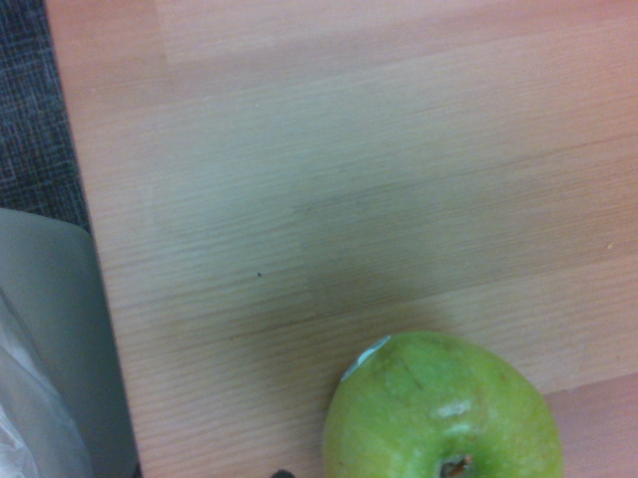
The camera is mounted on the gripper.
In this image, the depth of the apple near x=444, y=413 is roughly 7 in.
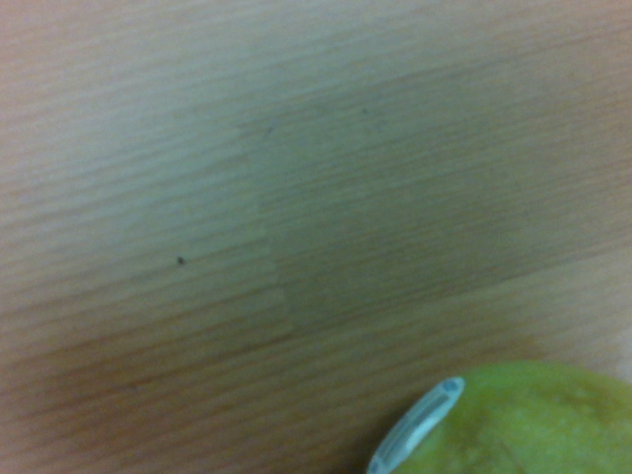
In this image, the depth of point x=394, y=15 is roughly 6 in.
